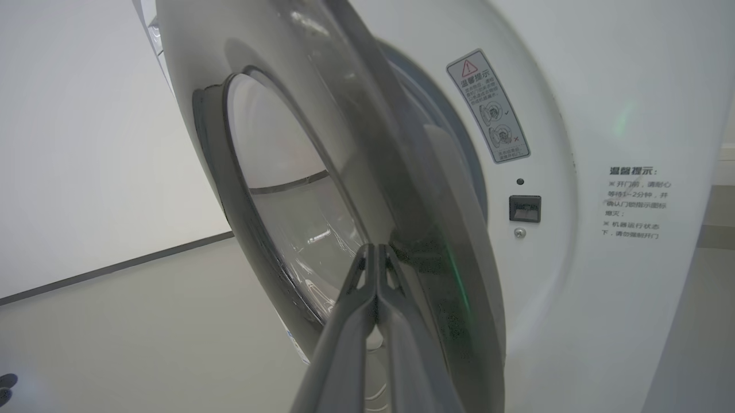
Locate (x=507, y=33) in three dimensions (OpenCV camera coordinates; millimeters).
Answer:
(84, -103, 165)

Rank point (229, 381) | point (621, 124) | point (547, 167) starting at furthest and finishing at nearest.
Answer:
point (229, 381)
point (547, 167)
point (621, 124)

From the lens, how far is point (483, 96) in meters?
0.20

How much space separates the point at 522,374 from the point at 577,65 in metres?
0.27

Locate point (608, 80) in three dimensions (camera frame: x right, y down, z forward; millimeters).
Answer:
(127, -66, 143)

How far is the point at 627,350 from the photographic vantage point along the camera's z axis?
0.20m

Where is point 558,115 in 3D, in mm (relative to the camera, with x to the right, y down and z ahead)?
(114, -54, 165)

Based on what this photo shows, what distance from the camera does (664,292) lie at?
16.6 centimetres

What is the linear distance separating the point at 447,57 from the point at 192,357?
3.271 ft

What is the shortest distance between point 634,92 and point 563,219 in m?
0.09

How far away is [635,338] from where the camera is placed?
0.19 metres

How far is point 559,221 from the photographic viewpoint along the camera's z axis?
0.647ft

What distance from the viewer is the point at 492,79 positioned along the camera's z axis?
0.612 ft

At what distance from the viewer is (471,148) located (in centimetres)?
21.7

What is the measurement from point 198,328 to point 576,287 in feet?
3.47

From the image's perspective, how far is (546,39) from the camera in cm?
15.2

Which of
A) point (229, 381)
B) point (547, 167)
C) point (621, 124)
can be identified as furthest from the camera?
point (229, 381)

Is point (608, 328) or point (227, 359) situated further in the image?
point (227, 359)

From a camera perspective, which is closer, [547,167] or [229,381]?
[547,167]

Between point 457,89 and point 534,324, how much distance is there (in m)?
0.20

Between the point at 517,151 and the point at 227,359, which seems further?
the point at 227,359

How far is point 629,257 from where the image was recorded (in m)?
0.17

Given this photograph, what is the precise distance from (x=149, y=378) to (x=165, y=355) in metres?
0.08
